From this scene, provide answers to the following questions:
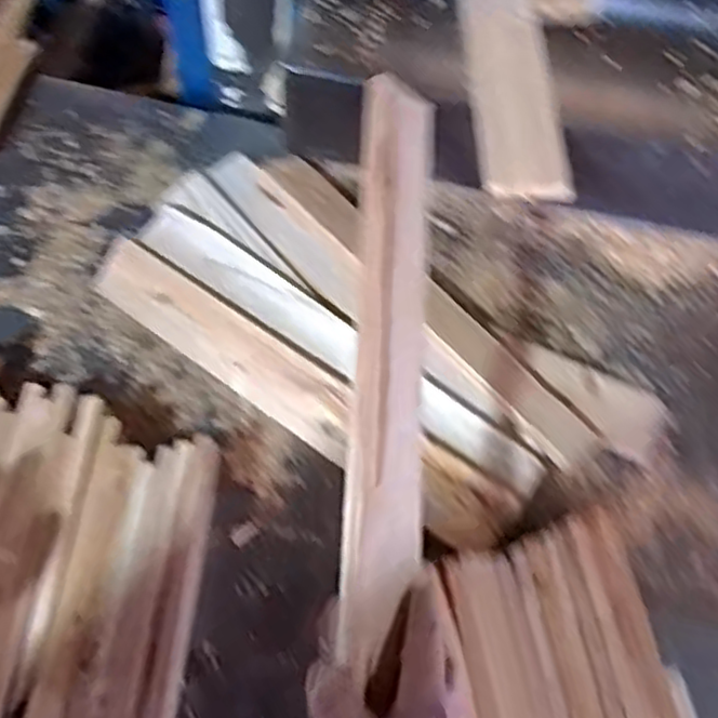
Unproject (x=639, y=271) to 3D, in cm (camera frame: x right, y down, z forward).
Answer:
(33.8, -10.7, 90.4)

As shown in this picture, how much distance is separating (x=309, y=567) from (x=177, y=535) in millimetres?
130

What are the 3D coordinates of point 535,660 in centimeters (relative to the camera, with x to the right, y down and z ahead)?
(14.0, 23.1, 64.6)

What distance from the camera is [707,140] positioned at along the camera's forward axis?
66.7cm

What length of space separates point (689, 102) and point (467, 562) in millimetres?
463

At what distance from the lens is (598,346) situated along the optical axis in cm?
85.7

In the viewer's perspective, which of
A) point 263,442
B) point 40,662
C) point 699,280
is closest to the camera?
point 40,662

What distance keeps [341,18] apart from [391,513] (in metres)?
0.47

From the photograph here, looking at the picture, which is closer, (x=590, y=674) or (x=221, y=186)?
(x=590, y=674)

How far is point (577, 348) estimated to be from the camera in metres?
0.85

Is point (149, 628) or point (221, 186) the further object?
point (221, 186)

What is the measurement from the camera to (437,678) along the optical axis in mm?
493

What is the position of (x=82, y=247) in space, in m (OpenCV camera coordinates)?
(-0.320, -0.132, 0.870)

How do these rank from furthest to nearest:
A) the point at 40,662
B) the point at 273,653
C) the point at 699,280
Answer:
the point at 699,280
the point at 273,653
the point at 40,662

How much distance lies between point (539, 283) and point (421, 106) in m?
0.32

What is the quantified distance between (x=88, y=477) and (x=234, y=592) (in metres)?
0.16

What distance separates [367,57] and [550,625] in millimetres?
521

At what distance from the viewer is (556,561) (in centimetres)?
67.3

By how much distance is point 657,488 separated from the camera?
78.1 centimetres

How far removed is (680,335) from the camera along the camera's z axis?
0.86 metres

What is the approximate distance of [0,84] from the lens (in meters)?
0.93

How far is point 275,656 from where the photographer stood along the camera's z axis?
0.69 metres

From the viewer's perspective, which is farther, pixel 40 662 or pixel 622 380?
pixel 622 380
